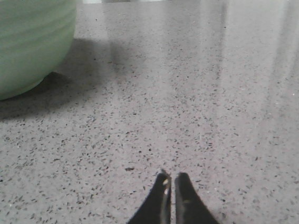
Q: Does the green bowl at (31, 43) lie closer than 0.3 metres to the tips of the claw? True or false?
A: true
